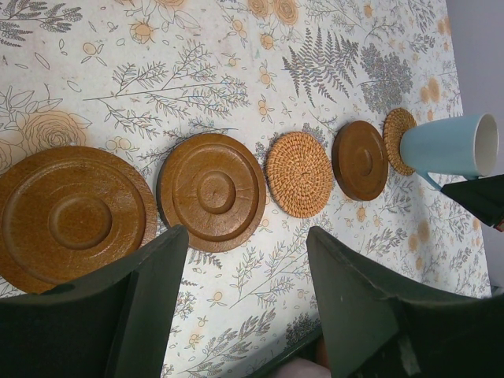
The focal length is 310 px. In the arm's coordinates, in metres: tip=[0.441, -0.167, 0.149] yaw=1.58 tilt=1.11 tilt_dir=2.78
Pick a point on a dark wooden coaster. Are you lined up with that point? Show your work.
Dark wooden coaster: pixel (210, 190)
Spot straight below the gripper: (154, 229)
Offset right in the image ≈ 0.047 m
Offset up in the image ≈ 0.036 m
Image right, in the arm's axes = (cos(yaw), sin(yaw)) = (cos(1.58), sin(1.58)) = (-0.009, 1.000)
Image up, in the arm's axes = (-sin(yaw), cos(yaw)) = (-1.000, -0.009)
Move = offset right × image right + offset up × image up = 0.047 × (-0.009, 1.000) + 0.036 × (-1.000, -0.009) = (-0.036, 0.047) m
New position = tip + move = (0.441, -0.167) + (-0.036, 0.047) = (0.405, -0.120) m
Distance to move = √((-0.036)² + 0.047²) = 0.059 m
Lined up (within 0.02 m)? 0.059 ≥ 0.02, so no
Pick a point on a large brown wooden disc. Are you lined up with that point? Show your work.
Large brown wooden disc: pixel (77, 208)
Spot straight below the gripper: (154, 229)
Offset right in the image ≈ -0.060 m
Offset up in the image ≈ 0.015 m
Image right, in the arm's axes = (cos(yaw), sin(yaw)) = (cos(1.58), sin(1.58)) = (-0.009, 1.000)
Image up, in the arm's axes = (-sin(yaw), cos(yaw)) = (-1.000, -0.009)
Move = offset right × image right + offset up × image up = -0.060 × (-0.009, 1.000) + 0.015 × (-1.000, -0.009) = (-0.014, -0.060) m
New position = tip + move = (0.441, -0.167) + (-0.014, -0.060) = (0.427, -0.227) m
Distance to move = √((-0.014)² + (-0.060)²) = 0.062 m
Lined up (within 0.02 m)? 0.062 ≥ 0.02, so no
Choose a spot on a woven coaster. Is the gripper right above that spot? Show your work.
Woven coaster: pixel (298, 165)
Spot straight below the gripper: (154, 229)
Offset right in the image ≈ 0.156 m
Offset up in the image ≈ 0.072 m
Image right, in the arm's axes = (cos(yaw), sin(yaw)) = (cos(1.58), sin(1.58)) = (-0.009, 1.000)
Image up, in the arm's axes = (-sin(yaw), cos(yaw)) = (-1.000, -0.009)
Move = offset right × image right + offset up × image up = 0.156 × (-0.009, 1.000) + 0.072 × (-1.000, -0.009) = (-0.073, 0.155) m
New position = tip + move = (0.441, -0.167) + (-0.073, 0.155) = (0.368, -0.012) m
Distance to move = √((-0.073)² + 0.155²) = 0.171 m
Lined up (within 0.02 m)? 0.171 ≥ 0.02, so no
